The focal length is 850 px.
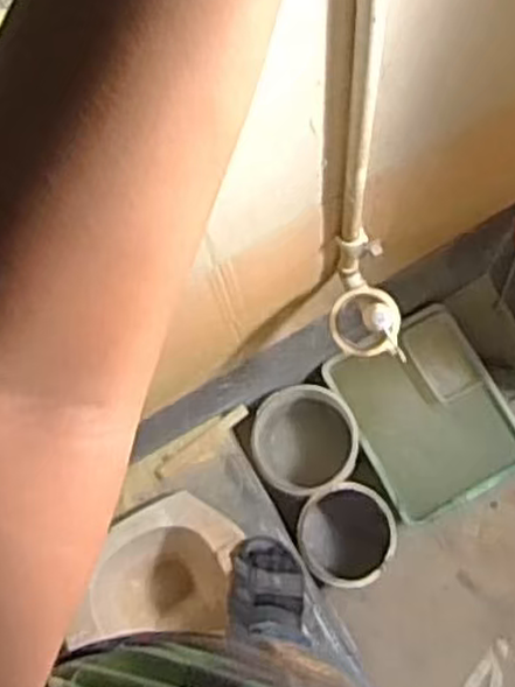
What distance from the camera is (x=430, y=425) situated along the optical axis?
192.0 centimetres

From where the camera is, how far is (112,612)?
5.800 feet

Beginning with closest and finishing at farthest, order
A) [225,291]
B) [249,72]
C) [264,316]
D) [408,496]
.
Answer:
[249,72] < [225,291] < [264,316] < [408,496]

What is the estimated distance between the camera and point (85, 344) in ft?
0.85

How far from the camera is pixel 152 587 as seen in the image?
5.891 ft

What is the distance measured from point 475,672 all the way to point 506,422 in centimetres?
52.9

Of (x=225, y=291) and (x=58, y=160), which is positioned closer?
(x=58, y=160)

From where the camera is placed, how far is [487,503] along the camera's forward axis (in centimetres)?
192.5

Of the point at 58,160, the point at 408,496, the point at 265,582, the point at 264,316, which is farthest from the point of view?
the point at 408,496

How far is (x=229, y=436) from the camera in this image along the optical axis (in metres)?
1.79

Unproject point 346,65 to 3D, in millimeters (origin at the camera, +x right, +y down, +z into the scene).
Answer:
(77, -241, 719)

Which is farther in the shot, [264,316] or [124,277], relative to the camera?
[264,316]

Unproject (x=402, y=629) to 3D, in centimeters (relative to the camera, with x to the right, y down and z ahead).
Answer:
(31.4, 61.1, 190.4)

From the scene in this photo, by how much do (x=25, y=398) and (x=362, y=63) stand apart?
0.53 metres

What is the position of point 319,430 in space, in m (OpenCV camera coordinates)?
(0.138, 0.190, 1.915)

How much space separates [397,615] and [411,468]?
0.31m

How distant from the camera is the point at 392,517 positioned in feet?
5.96

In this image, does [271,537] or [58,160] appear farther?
[271,537]

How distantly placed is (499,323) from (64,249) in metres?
1.83

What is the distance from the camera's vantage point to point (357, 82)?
28.34 inches

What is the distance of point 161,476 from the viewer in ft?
5.83

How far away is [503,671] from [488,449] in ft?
1.51

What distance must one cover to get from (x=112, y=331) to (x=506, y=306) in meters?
1.79
